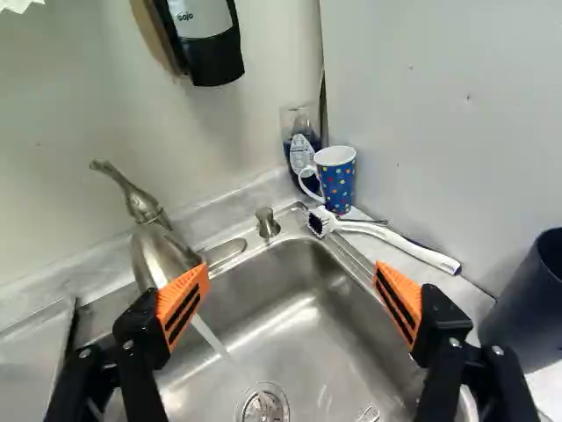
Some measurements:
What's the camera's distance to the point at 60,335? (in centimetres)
38.4 centimetres from the camera.
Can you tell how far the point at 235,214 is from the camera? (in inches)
The depth is 21.1 inches.
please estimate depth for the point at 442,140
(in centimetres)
It's about 28.1 centimetres away.
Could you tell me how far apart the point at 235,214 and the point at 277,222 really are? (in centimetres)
It's about 11.3 centimetres.
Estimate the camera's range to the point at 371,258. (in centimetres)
Roughly 39.9 centimetres from the viewpoint.
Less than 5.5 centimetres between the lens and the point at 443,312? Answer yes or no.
No.
